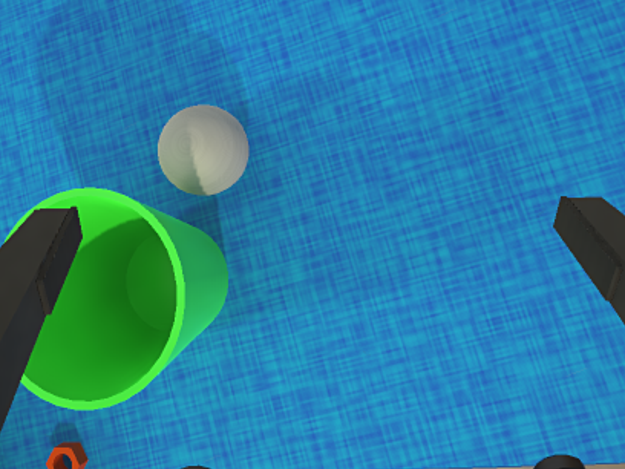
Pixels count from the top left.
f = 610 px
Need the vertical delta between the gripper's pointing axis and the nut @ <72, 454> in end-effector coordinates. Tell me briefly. That's 0.210 m down, gripper frame.
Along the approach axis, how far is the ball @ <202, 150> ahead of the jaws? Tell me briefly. Around 0.145 m to go.
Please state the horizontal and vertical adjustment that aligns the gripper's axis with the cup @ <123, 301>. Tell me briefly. Move the gripper 0.080 m left and 0.146 m down.
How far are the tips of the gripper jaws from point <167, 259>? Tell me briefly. My estimate: 0.208 m.
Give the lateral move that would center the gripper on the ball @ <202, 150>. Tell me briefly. Estimate: 0.037 m left.
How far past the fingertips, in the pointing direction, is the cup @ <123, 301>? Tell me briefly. Approx. 0.140 m.
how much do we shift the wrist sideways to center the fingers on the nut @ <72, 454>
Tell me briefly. Looks like 0.106 m left.
